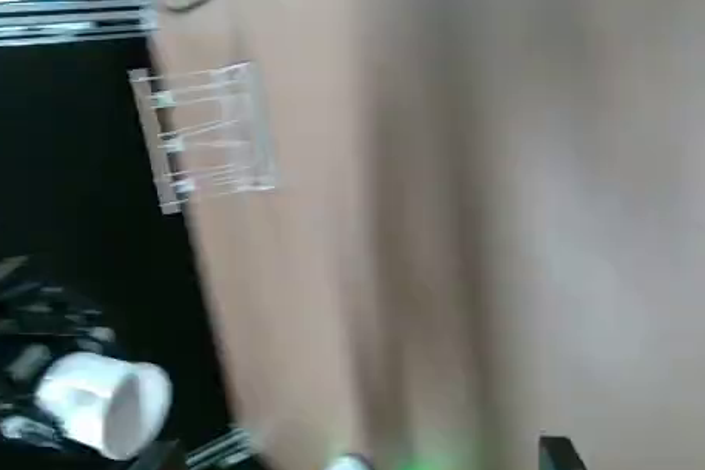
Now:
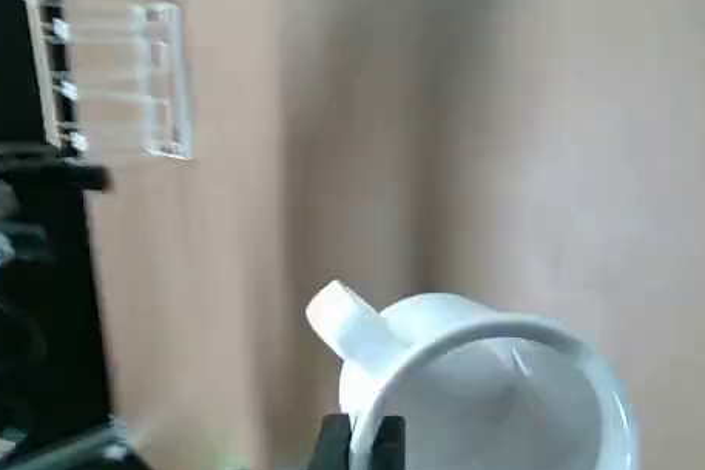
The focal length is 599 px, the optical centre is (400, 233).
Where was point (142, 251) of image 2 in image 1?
[245, 274]
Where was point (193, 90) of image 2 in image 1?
[272, 131]
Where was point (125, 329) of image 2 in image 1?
[238, 343]
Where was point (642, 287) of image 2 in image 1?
[639, 244]
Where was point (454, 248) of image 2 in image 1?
[492, 234]
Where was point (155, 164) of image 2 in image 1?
[246, 197]
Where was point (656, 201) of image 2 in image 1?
[637, 172]
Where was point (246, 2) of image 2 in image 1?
[305, 54]
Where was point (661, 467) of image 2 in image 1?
[677, 394]
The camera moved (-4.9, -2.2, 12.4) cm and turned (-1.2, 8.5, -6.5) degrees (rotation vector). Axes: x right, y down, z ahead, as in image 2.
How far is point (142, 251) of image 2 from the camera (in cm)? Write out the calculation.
Same point in image 1: (245, 274)
Lens distortion: small
With the camera's turn undone = (245, 274) rotated by (1.2, -8.5, 6.5) degrees = (143, 239)
Disparity in y = 239 - 251 = -12 px
Pixels from centre = 239 - 233 = 6 px
Depth = (focal length * move down - pixels from centre * move ahead) / disparity = (599 * (-2.2) - 6 * 12.4) / (-12) = (-1317.8 - 74.4) / (-12) = -1392.2 / (-12) = 116.0 cm
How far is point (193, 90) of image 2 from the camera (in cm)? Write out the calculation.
Same point in image 1: (272, 131)
Lens distortion: small
With the camera's turn undone = (272, 131) rotated by (1.2, -8.5, 6.5) degrees = (189, 94)
Disparity in x = 189 - 193 = -4 px, too small to triangulate
Depth by eye ~ 88.0 cm
